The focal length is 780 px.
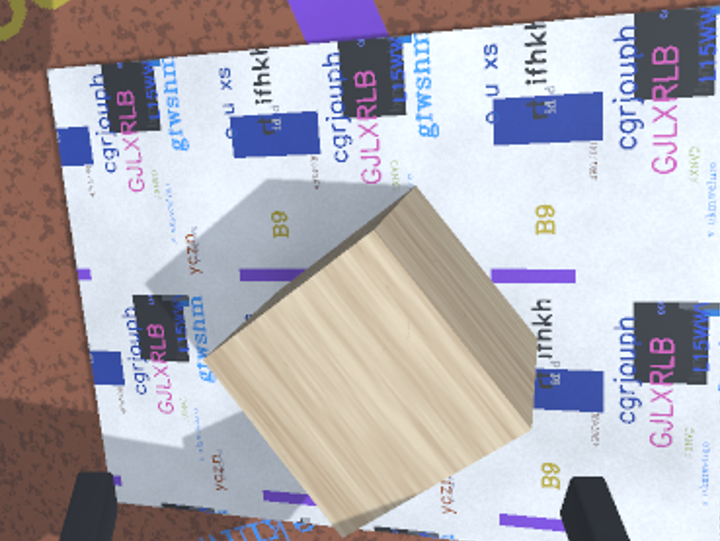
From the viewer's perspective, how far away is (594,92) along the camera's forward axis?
17.4cm

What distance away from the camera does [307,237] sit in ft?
0.655

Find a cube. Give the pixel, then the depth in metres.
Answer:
(383, 366), 0.153 metres

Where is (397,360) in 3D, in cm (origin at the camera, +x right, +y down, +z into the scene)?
(0.7, 1.7, 15.2)

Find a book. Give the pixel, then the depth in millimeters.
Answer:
(576, 206), 182 millimeters

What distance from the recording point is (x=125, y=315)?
219mm

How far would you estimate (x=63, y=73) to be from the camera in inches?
7.98

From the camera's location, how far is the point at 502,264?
19.0 cm

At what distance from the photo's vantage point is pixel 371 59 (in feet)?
0.601

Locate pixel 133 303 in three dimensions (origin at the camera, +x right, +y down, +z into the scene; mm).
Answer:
(-64, 9, 217)

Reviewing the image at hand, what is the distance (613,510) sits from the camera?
0.135 metres

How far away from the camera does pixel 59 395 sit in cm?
24.9
